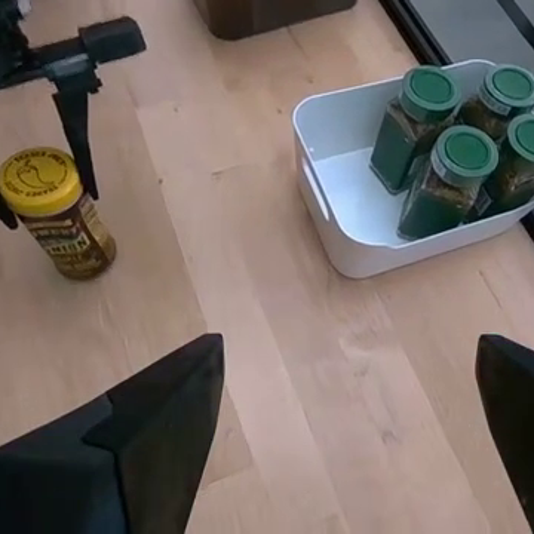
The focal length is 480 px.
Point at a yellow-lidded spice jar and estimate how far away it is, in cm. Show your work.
Position in the image: (43, 193)
Edges: (29, 228), (90, 197)
Span in pixels = sqrt((90 - 29)**2 + (228 - 197)**2) = 68 px
True span ~ 4.2 cm
Depth = focal length * true span / span in pixels = 480 * 4.2 / 68 = 29.6 cm
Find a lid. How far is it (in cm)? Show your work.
Position in the image: (429, 98)
Edges: (406, 73), (447, 114)
Span in pixels = sqrt((447 - 406)**2 + (114 - 73)**2) = 58 px
True span ~ 4.4 cm
Depth = focal length * true span / span in pixels = 480 * 4.4 / 58 = 36.4 cm
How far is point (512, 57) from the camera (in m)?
1.74
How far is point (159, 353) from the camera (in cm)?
37.2
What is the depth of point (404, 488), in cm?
34.5
